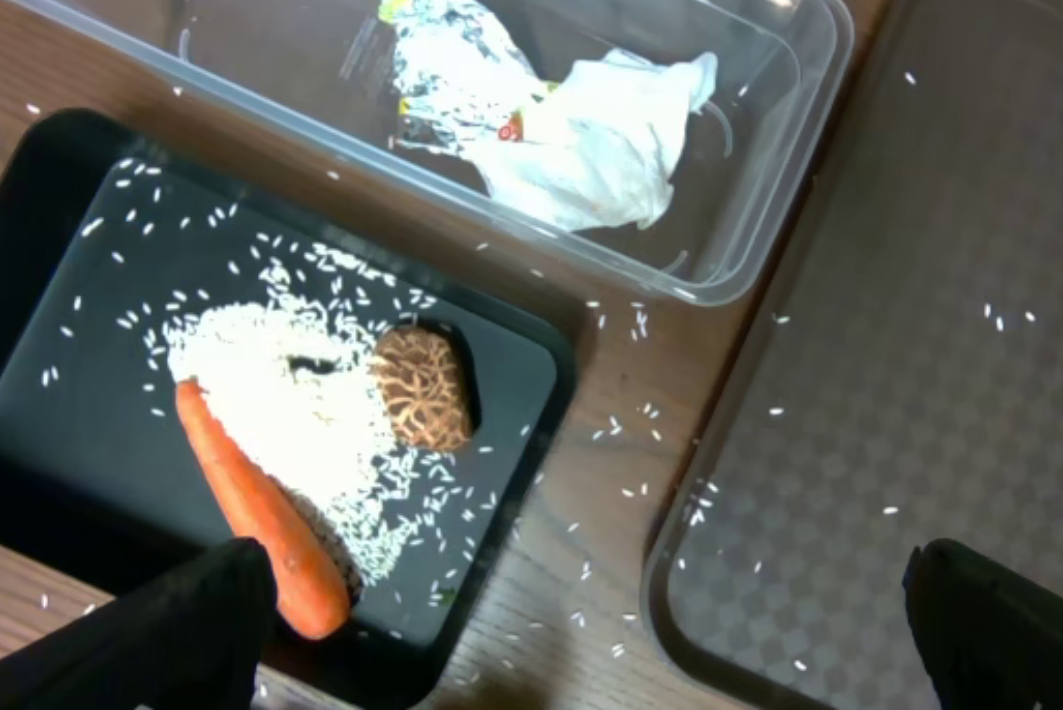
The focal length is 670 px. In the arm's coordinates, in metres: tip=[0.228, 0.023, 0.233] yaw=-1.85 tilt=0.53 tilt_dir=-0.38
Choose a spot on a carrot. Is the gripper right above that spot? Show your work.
Carrot: pixel (263, 516)
Going straight down, the gripper lands at: (567, 439)
Offset right in the image ≈ -0.141 m
Offset up in the image ≈ -0.034 m
Image right, in the arm's axes = (cos(yaw), sin(yaw)) = (cos(-1.85), sin(-1.85)) = (-0.276, -0.961)
Image up, in the arm's axes = (-sin(yaw), cos(yaw)) = (0.961, -0.276)
Move = offset right · image right + offset up · image up = -0.141 · (-0.276, -0.961) + (-0.034) · (0.961, -0.276) = (0.006, 0.145) m
New position = tip + move = (0.228, 0.023) + (0.006, 0.145) = (0.234, 0.168) m
Distance to move = √(0.006² + 0.145²) = 0.145 m
Lined up (within 0.02 m)? 0.145 ≥ 0.02, so no
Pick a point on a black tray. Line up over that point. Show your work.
Black tray: pixel (69, 481)
Going straight down, the gripper lands at: (567, 439)
Offset right in the image ≈ -0.247 m
Offset up in the image ≈ -0.022 m
Image right, in the arm's axes = (cos(yaw), sin(yaw)) = (cos(-1.85), sin(-1.85)) = (-0.276, -0.961)
Image up, in the arm's axes = (-sin(yaw), cos(yaw)) = (0.961, -0.276)
Move = offset right · image right + offset up · image up = -0.247 · (-0.276, -0.961) + (-0.022) · (0.961, -0.276) = (0.047, 0.243) m
New position = tip + move = (0.228, 0.023) + (0.047, 0.243) = (0.275, 0.266) m
Distance to move = √(0.047² + 0.243²) = 0.248 m
Already lined up (within 0.02 m)? 0.248 ≥ 0.02, so no
